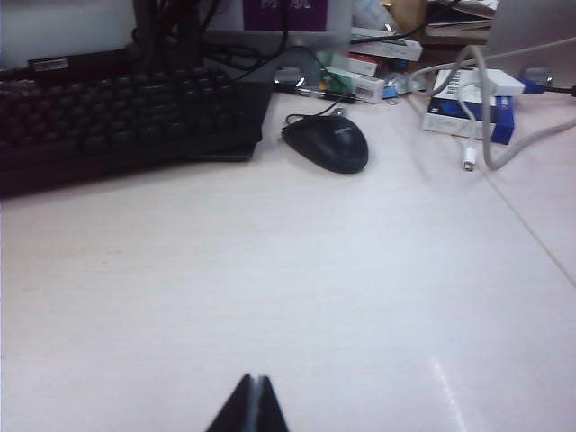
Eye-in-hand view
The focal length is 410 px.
depth at the spot at (54, 347)	9.5 inches
measured distance the spot at (362, 306) to the spot at (191, 162)	9.5 inches
lens-to-spot at (381, 56) distance	24.1 inches
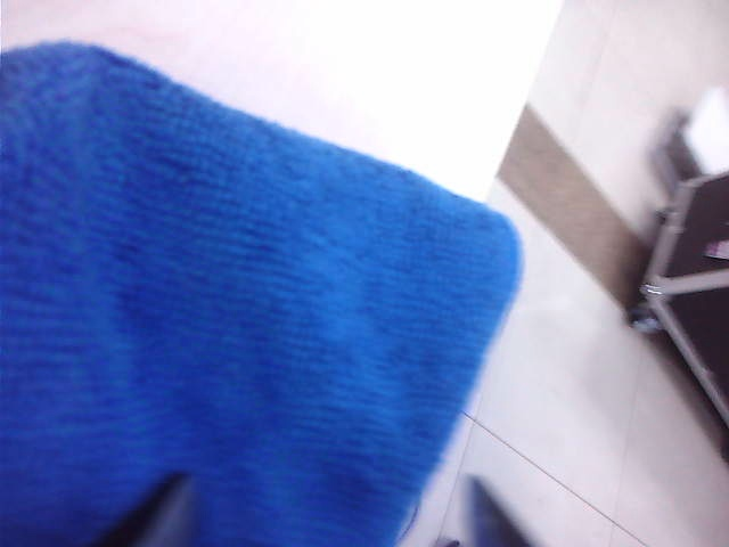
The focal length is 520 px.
depth at the spot at (190, 498)	3.7 inches
measured distance the spot at (490, 513) to the spot at (502, 124)	5.0 inches
lens-to-spot at (502, 124) distance	6.8 inches
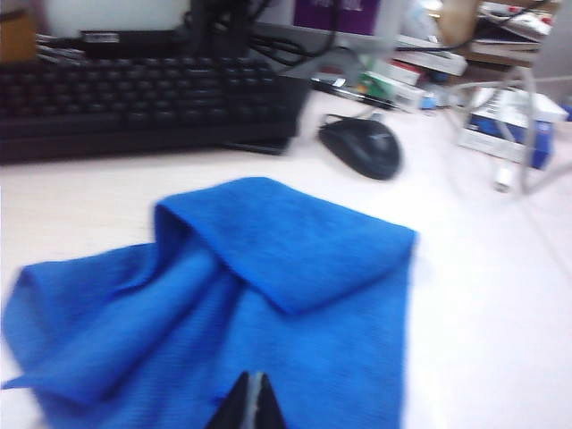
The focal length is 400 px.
depth at the spot at (362, 272)	10.4 inches
measured distance the spot at (258, 360) to the spot at (113, 191)	8.3 inches
lens-to-spot at (204, 310) distance	9.0 inches
